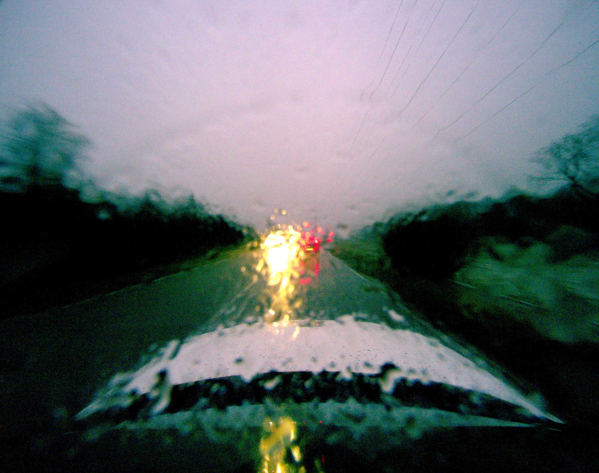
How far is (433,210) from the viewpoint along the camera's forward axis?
30.2 ft

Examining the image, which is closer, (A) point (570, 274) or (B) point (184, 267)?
(B) point (184, 267)

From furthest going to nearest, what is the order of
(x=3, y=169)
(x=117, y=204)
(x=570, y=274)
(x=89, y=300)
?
(x=570, y=274)
(x=117, y=204)
(x=3, y=169)
(x=89, y=300)

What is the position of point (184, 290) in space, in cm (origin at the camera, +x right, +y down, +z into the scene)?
(-354, 163, 663)

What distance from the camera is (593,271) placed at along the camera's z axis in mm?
21616

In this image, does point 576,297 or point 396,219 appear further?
point 576,297

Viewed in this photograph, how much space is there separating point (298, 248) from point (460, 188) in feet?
36.9

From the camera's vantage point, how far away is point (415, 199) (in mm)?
11036

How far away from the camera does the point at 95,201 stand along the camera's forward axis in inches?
466

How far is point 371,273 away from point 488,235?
172 inches

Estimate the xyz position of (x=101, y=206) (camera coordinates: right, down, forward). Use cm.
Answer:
(-1082, -149, 1198)

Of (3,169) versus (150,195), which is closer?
(3,169)

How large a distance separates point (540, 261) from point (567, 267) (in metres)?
4.83

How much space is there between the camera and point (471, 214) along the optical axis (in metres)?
8.95

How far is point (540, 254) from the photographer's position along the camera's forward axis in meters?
35.8

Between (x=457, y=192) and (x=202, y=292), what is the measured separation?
375 inches

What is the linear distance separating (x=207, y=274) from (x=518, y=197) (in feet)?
240

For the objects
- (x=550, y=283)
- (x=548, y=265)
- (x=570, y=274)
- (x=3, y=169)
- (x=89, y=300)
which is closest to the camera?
(x=89, y=300)

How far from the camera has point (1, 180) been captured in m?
8.00

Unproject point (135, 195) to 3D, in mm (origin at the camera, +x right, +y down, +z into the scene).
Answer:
(-11142, -2580, 14882)

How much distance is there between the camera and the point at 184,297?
5.95 m

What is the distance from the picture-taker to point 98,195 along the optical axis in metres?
12.8

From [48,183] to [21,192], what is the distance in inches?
110
